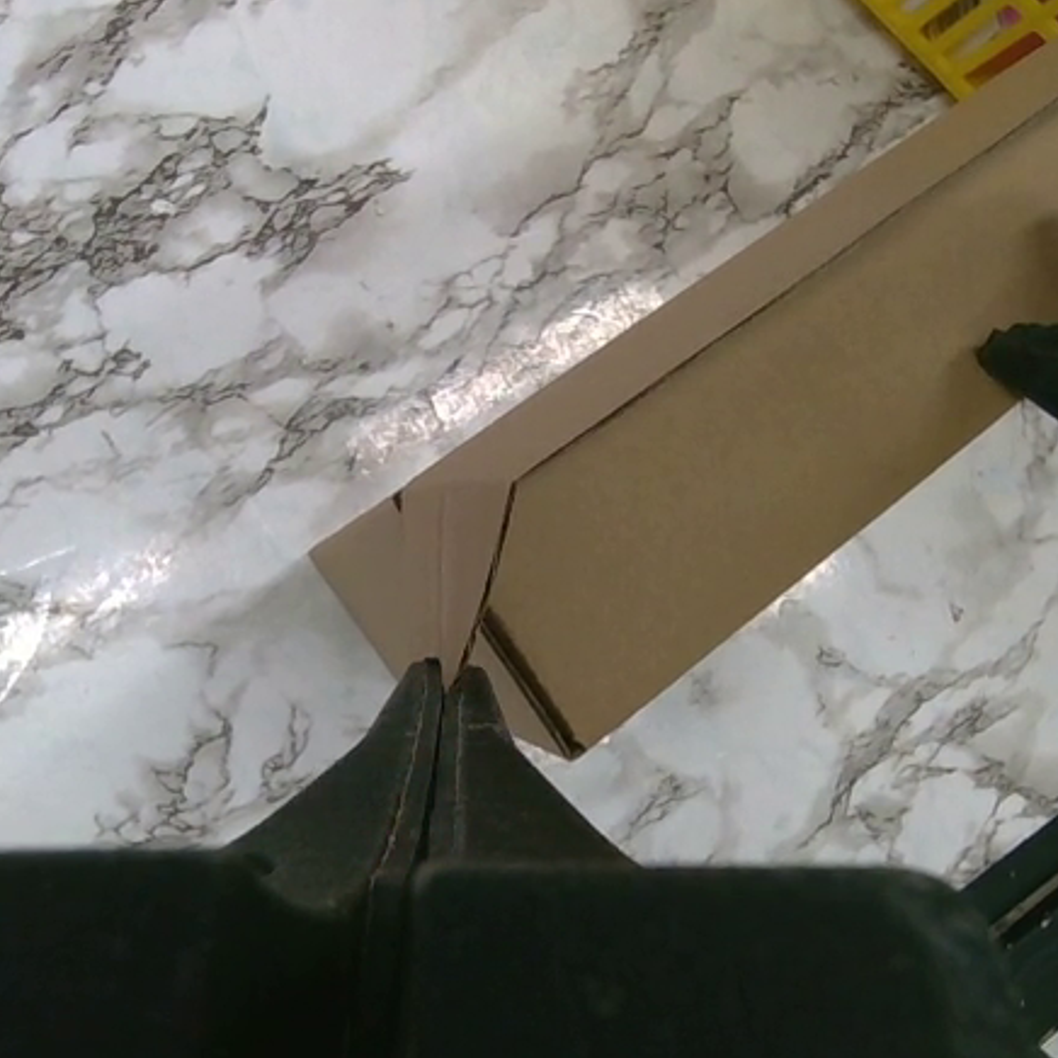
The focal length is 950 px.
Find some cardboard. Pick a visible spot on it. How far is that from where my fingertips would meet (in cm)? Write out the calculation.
Where the fingertips would meet: at (448, 685), depth ≈ 14.9 cm
Cardboard: at (743, 430), depth ≈ 19.4 cm
Forward = object depth - fingertip depth = 19.4 - 14.9 = 4.5 cm
Right of the fingertips ≈ 5.8 cm
Down from the fingertips ≈ -4.6 cm
Total distance = √(forward² + right² + down²) = √(4.5² + 5.8² + (-4.6)²) = 8.7 cm
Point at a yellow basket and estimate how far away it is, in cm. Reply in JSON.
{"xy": [971, 20], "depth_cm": 38.7}
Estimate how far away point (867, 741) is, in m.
0.409
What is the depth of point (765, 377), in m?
0.196
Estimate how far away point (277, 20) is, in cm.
35.4
